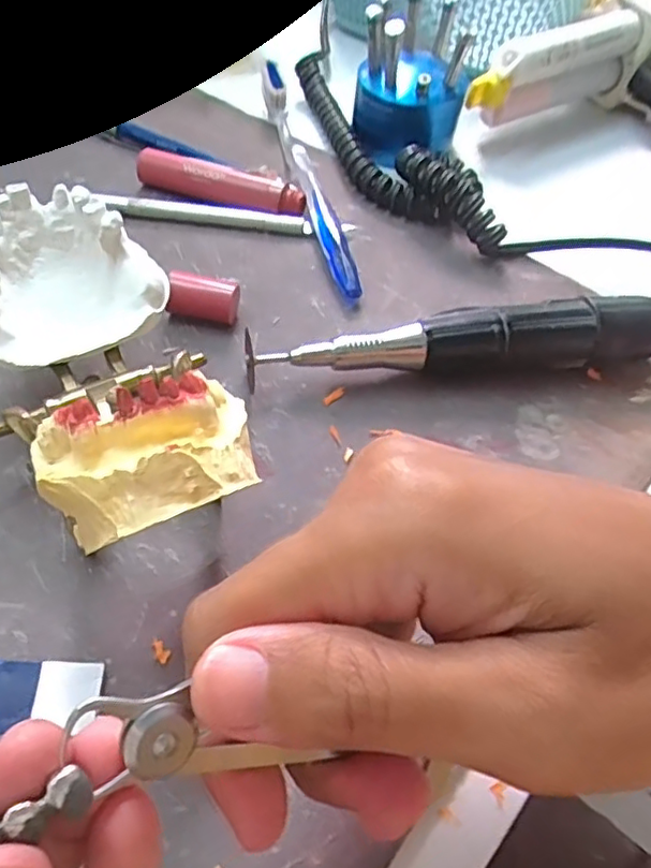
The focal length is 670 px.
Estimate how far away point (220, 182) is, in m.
0.33
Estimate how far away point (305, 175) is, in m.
0.34
